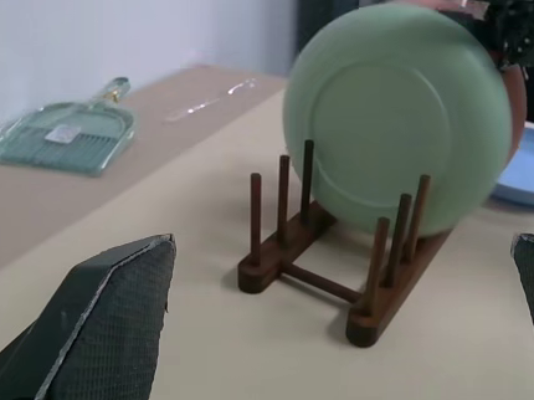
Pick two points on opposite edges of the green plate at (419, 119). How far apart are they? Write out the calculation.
Physical span ≈ 17.6 cm
Edges: (283, 108), (511, 127)
Apparent span = sqrt((511 - 283)^2 + (127 - 108)^2) = 229 px
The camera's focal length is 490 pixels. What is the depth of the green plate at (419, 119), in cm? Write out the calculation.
Distance from the camera = focal length * physical span / apparent span = 490 * 17.6 / 229 = 37.7 cm
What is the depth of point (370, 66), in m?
0.349
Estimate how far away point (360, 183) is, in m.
0.397
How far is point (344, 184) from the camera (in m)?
0.407
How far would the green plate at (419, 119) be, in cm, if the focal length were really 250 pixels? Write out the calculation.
Distance from the camera = focal length * physical span / apparent span = 250 * 17.6 / 229 = 19.2 cm
